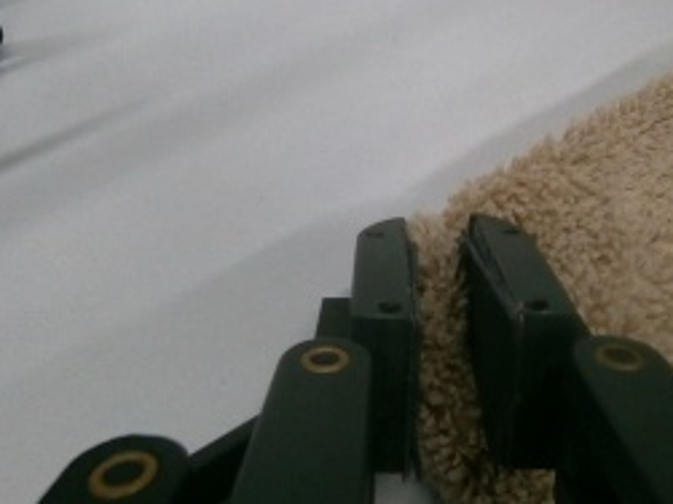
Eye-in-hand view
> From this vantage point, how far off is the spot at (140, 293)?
The depth is 0.112 m.
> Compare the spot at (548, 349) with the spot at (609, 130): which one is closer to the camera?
It looks like the spot at (548, 349) is nearer.
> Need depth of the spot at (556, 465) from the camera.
Roughly 0.069 m.
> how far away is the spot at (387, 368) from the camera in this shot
Looks like 0.073 m.
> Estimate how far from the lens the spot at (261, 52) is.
Approximately 0.138 m.
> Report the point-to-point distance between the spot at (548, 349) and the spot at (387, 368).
It comes to 0.020 m.
